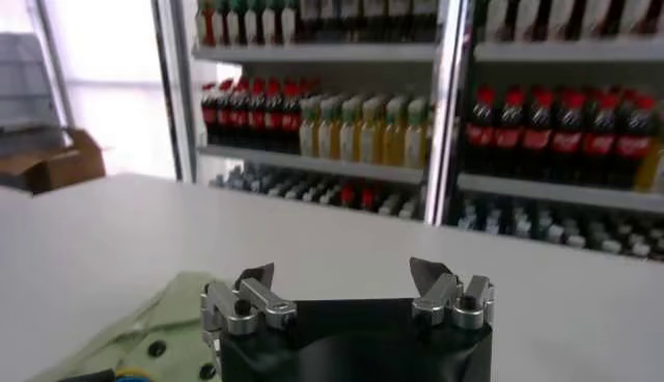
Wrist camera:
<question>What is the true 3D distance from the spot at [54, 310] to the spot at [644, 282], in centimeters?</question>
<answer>It's about 57.6 cm.</answer>
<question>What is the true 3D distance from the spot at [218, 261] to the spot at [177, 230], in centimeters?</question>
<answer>It's about 9.9 cm.</answer>
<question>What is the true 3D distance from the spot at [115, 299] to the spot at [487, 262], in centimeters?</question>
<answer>It's about 38.5 cm.</answer>
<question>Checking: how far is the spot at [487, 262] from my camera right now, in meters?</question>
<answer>The depth is 0.384 m.</answer>
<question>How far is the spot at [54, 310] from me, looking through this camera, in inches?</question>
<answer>12.4 in, roughly.</answer>
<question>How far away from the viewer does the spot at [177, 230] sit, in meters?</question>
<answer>Depth: 0.446 m.</answer>
